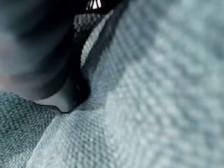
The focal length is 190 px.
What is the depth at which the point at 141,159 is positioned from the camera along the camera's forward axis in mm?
63

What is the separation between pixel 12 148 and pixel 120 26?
0.071m

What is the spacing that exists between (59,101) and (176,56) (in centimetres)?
4.9

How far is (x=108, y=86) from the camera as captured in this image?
75mm

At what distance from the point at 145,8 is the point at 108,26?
0.054 feet

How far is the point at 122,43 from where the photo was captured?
72 mm

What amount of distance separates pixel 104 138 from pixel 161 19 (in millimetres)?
44

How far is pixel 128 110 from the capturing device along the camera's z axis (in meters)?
0.069

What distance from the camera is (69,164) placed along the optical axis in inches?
2.74

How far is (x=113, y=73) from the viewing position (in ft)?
0.242

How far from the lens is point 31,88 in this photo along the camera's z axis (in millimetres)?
73

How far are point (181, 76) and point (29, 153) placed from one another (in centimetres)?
7.0

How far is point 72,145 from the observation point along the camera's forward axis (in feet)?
0.246

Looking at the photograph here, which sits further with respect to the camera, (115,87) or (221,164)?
(115,87)

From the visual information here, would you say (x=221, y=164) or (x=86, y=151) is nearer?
(x=221, y=164)

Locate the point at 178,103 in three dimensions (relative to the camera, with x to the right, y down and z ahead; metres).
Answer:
(0.018, 0.006, 0.058)

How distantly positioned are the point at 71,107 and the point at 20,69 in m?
0.030

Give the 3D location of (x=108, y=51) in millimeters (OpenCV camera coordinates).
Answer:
(-1, -13, 77)

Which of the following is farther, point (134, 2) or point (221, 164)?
point (134, 2)

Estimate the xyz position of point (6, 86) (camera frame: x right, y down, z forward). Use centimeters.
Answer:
(-4.2, 0.1, 7.1)

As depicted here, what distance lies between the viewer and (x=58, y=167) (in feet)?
0.230
